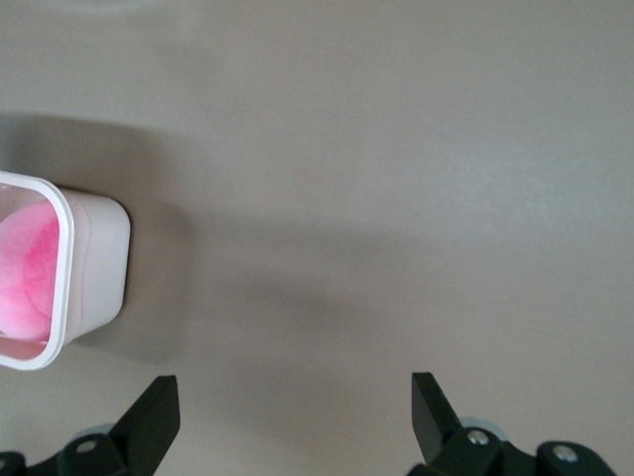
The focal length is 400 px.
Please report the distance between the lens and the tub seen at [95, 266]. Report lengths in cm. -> 52.0
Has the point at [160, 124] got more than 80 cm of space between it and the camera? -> no
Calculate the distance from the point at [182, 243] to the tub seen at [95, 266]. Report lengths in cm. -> 11.6
